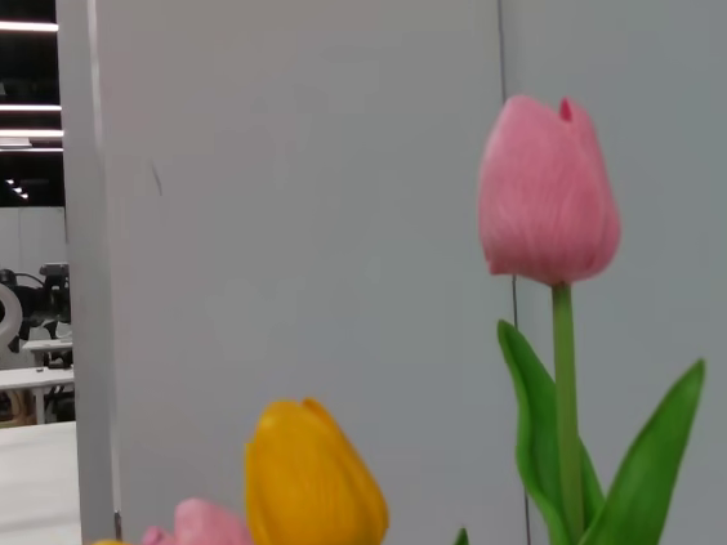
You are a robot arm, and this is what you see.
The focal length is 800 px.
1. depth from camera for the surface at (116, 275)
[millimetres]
665mm from the camera.
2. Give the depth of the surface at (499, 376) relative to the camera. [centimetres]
Its depth is about 80.5cm.
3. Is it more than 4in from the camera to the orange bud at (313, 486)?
Yes
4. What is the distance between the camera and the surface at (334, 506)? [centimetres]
19.5cm from the camera.
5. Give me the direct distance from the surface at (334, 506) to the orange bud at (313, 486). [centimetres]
That's roughly 0.7cm.
